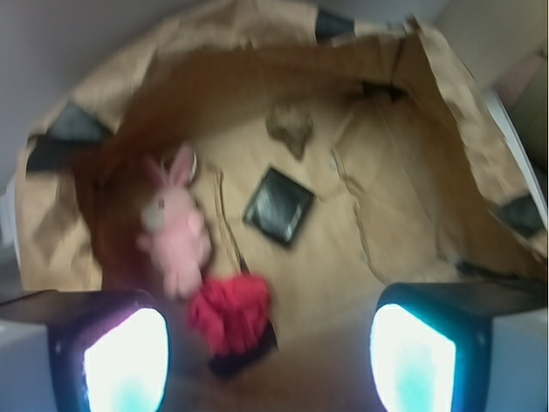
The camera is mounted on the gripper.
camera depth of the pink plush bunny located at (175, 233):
19.4 centimetres
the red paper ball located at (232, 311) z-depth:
18.8 centimetres
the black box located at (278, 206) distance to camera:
21.0 centimetres
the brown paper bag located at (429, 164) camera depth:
22.2 centimetres
